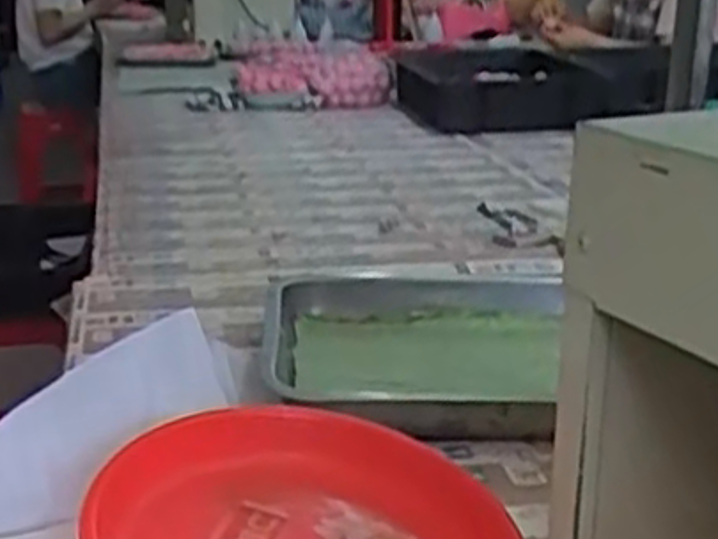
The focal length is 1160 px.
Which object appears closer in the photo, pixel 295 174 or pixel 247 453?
pixel 247 453

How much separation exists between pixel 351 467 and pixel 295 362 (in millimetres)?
233

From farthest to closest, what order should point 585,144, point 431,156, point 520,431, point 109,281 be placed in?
point 431,156 > point 109,281 > point 520,431 > point 585,144

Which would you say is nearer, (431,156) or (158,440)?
(158,440)

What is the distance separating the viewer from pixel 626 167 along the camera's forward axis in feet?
1.468

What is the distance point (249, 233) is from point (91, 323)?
0.871 ft

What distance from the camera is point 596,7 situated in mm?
2580

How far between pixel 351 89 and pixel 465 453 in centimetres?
130.4

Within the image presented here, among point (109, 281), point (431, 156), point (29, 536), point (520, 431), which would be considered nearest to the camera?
point (29, 536)

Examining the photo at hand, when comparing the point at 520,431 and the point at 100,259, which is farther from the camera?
the point at 100,259

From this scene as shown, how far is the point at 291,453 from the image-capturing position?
70.1 cm

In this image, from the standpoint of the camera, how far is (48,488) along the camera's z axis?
2.172 ft

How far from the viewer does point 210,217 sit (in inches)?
51.00

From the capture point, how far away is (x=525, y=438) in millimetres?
798

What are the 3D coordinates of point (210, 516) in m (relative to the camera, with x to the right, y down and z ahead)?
(-0.084, 0.139, 0.644)

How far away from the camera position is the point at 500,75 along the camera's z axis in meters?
1.937

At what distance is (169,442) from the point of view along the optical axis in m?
0.672

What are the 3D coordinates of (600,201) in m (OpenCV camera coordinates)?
(0.094, -0.026, 0.458)

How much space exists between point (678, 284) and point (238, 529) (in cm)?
30.3

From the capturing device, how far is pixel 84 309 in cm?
105.4

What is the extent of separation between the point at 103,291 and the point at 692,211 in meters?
0.775

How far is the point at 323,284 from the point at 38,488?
0.415m

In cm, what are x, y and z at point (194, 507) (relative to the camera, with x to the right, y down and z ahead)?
(-9.4, 13.6, 65.0)
